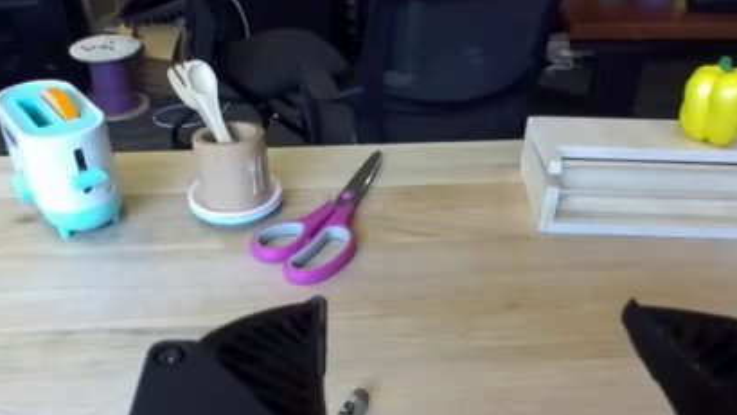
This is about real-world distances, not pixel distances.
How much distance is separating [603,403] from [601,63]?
1297mm

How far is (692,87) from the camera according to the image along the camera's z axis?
0.55 m

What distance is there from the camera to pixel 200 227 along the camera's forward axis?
1.791 ft

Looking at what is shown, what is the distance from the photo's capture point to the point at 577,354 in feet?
1.35

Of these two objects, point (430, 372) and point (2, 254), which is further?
point (2, 254)

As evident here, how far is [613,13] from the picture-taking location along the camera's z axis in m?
1.49

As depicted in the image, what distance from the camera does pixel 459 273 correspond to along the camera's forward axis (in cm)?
47.7

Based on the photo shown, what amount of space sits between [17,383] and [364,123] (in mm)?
963

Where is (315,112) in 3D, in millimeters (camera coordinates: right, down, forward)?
(-108, -192, 1342)

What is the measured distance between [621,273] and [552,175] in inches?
3.89

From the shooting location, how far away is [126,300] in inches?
18.06

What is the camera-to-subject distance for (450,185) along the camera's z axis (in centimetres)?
58.1

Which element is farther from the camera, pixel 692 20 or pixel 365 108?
pixel 692 20

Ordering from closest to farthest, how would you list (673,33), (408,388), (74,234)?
1. (408,388)
2. (74,234)
3. (673,33)

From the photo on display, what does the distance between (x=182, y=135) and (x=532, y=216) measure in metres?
2.12

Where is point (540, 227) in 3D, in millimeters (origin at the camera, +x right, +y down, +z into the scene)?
(136, 16, 527)

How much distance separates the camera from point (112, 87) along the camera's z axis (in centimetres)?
266.2

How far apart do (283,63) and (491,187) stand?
4.454ft

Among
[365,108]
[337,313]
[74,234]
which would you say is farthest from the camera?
[365,108]

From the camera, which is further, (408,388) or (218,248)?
(218,248)

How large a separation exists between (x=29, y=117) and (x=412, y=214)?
0.33 meters

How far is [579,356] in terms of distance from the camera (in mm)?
409

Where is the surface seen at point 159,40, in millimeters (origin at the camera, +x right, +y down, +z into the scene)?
(-955, -758, 3002)
